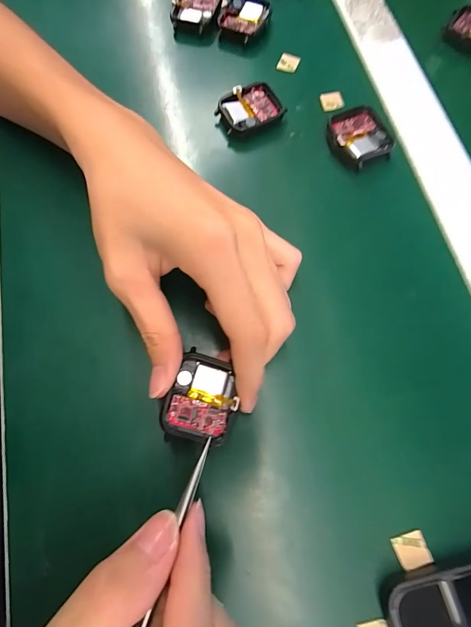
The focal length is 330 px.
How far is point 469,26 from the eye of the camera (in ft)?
0.94

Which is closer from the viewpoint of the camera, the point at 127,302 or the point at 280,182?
the point at 127,302

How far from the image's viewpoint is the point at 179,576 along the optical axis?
0.12 m

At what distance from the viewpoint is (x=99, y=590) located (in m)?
0.10

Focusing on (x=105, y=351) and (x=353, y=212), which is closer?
(x=105, y=351)

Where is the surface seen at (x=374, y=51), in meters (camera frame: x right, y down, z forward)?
(0.113, -0.215, 0.280)

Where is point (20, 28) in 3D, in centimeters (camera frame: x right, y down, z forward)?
(-13.9, -18.4, 20.6)

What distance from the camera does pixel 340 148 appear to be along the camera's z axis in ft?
0.79

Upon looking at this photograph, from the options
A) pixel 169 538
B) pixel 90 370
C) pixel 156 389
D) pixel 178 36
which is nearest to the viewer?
pixel 169 538

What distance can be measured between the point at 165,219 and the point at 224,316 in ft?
0.17

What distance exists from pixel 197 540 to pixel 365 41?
36.9 cm

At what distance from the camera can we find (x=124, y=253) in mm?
161

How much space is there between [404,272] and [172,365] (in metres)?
0.17

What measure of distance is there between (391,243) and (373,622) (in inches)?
8.64

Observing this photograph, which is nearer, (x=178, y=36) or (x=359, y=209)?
(x=359, y=209)

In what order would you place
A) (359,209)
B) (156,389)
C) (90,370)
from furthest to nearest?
(359,209)
(90,370)
(156,389)

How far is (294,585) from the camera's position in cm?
18.0

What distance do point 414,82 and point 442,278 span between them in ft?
0.53

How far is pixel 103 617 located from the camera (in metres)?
0.10

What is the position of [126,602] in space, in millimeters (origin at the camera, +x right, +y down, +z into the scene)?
(-35, 93, 105)

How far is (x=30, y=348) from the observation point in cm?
20.5

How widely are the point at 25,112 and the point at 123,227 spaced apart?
0.446 feet

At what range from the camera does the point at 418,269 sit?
23.3 cm
